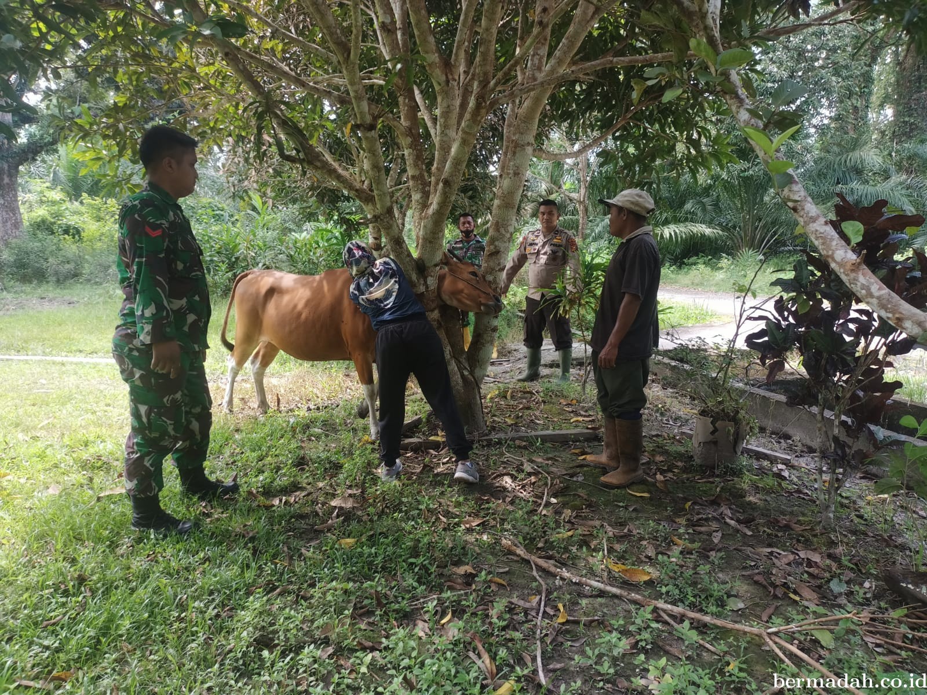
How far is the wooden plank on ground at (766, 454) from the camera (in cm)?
418.8
